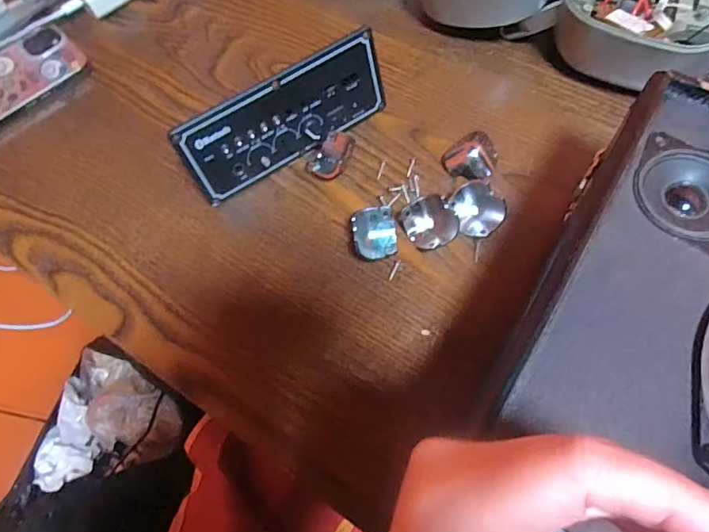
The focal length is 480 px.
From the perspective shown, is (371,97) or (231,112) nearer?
(231,112)

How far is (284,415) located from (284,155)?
0.177 metres

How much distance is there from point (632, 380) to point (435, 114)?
0.242 metres

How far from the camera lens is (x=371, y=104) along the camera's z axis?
36.1 cm

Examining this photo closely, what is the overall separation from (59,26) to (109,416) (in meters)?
0.547

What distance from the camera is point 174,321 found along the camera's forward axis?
31.3cm

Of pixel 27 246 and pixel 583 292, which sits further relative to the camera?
pixel 27 246

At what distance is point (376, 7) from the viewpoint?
421 millimetres

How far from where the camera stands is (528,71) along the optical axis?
14.96 inches

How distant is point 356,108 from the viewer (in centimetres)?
35.5

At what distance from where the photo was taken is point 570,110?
0.361 m

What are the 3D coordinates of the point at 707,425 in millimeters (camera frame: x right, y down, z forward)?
(136, 62, 185)

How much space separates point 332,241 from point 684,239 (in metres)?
0.199

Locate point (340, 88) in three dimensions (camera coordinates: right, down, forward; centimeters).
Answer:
(-1.0, -12.4, 33.8)

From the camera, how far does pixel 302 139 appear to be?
347mm

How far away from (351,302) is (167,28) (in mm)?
294

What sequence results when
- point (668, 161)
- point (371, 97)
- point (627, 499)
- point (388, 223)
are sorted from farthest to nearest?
point (371, 97)
point (388, 223)
point (668, 161)
point (627, 499)

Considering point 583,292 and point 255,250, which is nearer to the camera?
point 583,292

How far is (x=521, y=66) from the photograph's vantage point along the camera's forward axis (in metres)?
0.382

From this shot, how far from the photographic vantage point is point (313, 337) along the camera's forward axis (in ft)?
0.992

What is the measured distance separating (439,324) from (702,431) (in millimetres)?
145

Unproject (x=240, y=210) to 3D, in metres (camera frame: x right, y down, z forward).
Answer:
(-0.081, -0.039, 0.344)

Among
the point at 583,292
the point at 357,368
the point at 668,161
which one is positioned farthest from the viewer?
the point at 357,368
